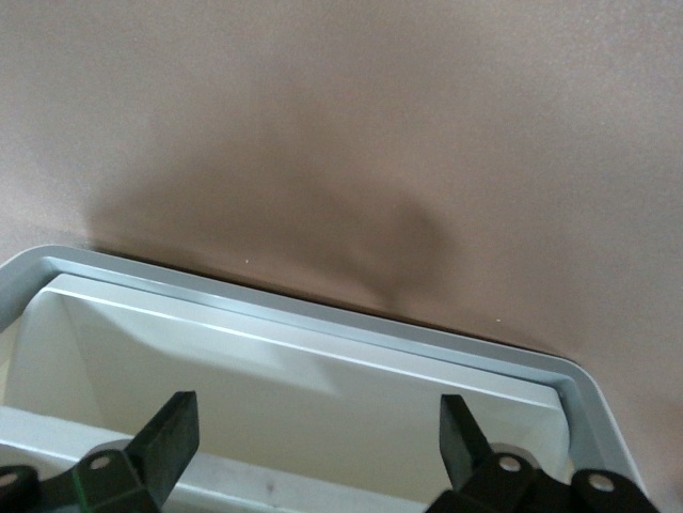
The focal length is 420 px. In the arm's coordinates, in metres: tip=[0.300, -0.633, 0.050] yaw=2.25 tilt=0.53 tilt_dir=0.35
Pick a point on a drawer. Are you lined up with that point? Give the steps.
Drawer: pixel (308, 352)
Spot straight below the gripper: (318, 417)
Gap right in the image: about -0.011 m
Gap up in the image: about 0.005 m
Image right, in the arm's axes = (cos(yaw), sin(yaw)) = (cos(2.25), sin(2.25)) = (-0.628, 0.778)
Image up, in the arm's axes = (-sin(yaw), cos(yaw)) = (-0.778, -0.628)
Move = gap right * image right + gap up * image up = -0.011 * (-0.628, 0.778) + 0.005 * (-0.778, -0.628) = (0.003, -0.012) m
Target = tip + move = (0.300, -0.633) + (0.003, -0.012) = (0.303, -0.645) m
Distance to move = sqrt(0.003^2 + (-0.012)^2) = 0.012 m
Lined up (within 0.02 m)? 0.012 < 0.02, so yes
